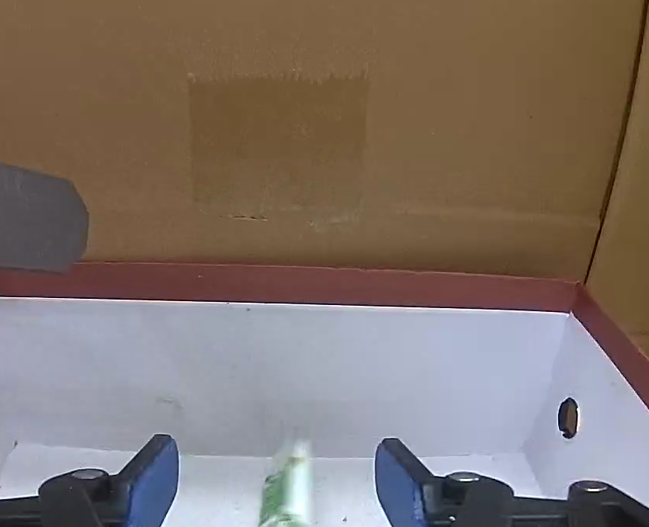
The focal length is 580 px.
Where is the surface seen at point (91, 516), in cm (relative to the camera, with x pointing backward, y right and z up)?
(-7.4, -3.4, -3.7)

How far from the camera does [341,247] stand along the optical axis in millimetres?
228

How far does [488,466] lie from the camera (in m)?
0.256

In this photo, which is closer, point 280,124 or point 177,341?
point 280,124

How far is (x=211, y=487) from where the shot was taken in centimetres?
24.3

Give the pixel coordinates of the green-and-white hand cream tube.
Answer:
[283,524]

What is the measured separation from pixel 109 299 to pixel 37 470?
94 mm

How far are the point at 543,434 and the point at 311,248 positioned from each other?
13.6 centimetres

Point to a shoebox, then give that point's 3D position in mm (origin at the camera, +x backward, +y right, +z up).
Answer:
[618,344], at (-205, 116, -29)

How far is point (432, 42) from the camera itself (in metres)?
0.196

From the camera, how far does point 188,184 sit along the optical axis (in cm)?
20.8

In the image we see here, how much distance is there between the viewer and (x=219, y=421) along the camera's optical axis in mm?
246

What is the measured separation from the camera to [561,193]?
0.750 ft

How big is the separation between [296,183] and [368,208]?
29 mm

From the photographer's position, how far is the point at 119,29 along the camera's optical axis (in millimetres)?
179

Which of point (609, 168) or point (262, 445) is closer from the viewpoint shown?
point (609, 168)

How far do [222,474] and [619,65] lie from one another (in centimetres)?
24.8

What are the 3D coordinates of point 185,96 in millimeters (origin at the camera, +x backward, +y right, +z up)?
(-194, -48, 59)

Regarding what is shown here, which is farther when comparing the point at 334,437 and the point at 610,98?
the point at 334,437
